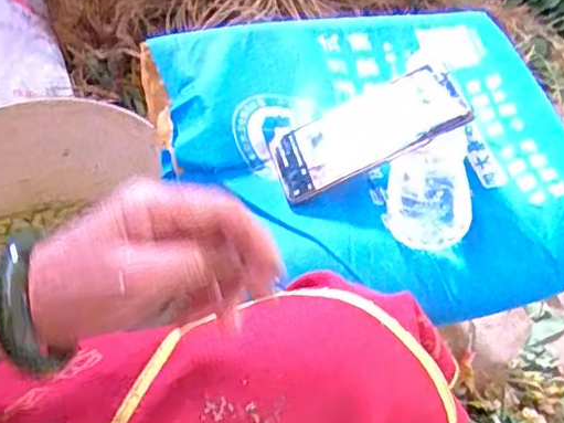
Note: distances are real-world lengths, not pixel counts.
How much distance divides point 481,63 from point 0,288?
0.50m

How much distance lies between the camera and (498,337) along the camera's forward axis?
91.4 centimetres

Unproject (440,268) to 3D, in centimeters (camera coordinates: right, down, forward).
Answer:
(12.5, 4.5, 53.5)

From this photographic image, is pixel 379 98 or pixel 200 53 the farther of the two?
pixel 200 53

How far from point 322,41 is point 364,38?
1.76 inches

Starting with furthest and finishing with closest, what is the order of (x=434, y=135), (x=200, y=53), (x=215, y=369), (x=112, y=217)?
(x=200, y=53) > (x=434, y=135) > (x=215, y=369) > (x=112, y=217)

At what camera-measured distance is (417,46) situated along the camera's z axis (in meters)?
0.66

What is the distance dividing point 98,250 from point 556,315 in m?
0.79

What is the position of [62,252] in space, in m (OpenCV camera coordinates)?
(-0.096, 0.018, 0.301)

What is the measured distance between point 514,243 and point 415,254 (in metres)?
0.09

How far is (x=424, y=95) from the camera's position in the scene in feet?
1.78

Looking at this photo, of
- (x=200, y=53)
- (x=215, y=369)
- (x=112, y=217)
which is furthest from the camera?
(x=200, y=53)

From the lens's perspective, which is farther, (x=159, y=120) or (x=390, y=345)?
(x=159, y=120)

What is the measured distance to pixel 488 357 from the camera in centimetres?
89.0

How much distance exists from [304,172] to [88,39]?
2.194 ft

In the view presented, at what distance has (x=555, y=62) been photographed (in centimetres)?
123.7

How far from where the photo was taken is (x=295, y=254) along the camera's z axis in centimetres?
54.0

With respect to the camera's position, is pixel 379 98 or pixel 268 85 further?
pixel 268 85

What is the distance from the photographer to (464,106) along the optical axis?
53.0 centimetres

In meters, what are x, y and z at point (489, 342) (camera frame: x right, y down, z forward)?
(0.278, 0.176, 0.908)

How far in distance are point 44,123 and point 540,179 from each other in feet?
1.60

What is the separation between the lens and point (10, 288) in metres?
0.30

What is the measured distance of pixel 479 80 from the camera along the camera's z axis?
2.097 ft
